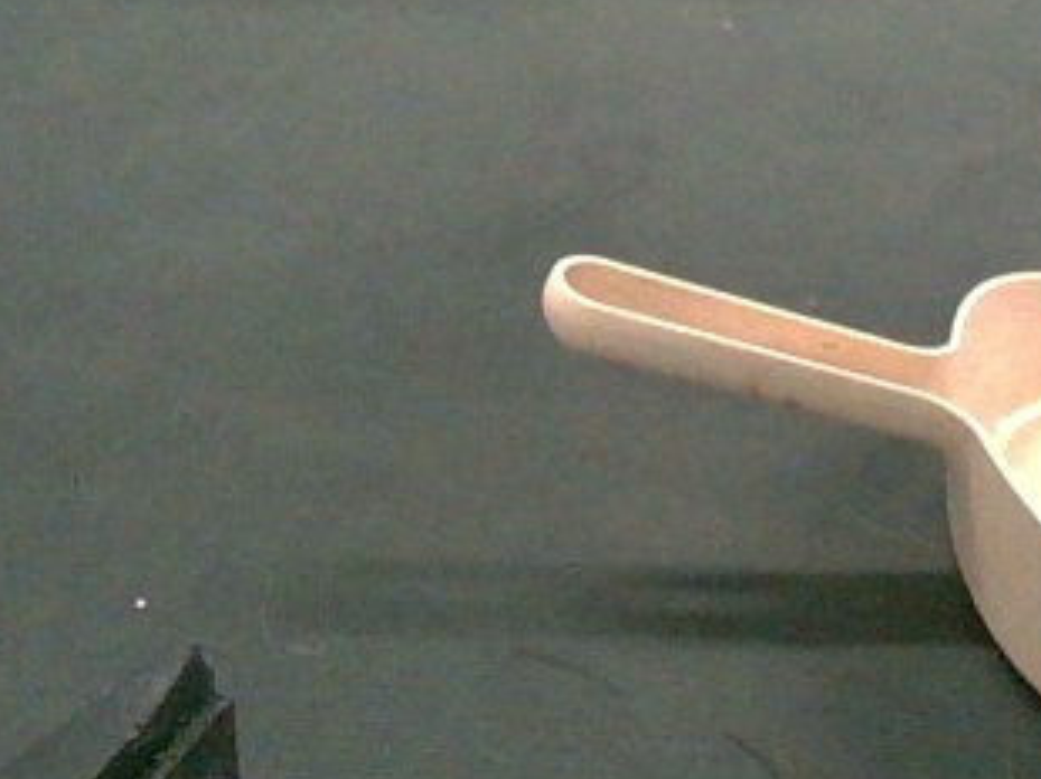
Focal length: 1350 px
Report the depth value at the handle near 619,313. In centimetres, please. 37.4 cm
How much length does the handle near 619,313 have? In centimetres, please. 12.0 cm
